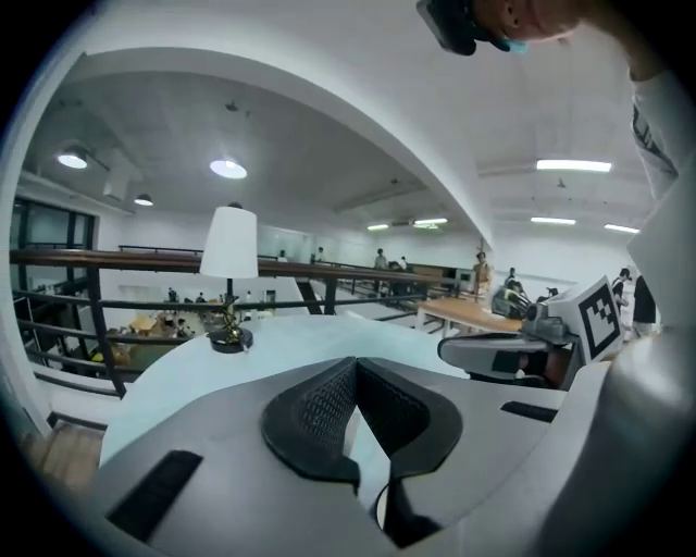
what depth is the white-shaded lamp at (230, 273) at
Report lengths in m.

0.340 m.

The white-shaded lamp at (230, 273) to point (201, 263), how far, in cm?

8.1 cm.

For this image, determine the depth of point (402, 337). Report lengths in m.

0.642 m.

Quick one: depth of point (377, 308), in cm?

402.9 cm.

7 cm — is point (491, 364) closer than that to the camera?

No.

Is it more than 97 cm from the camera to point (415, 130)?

Yes.

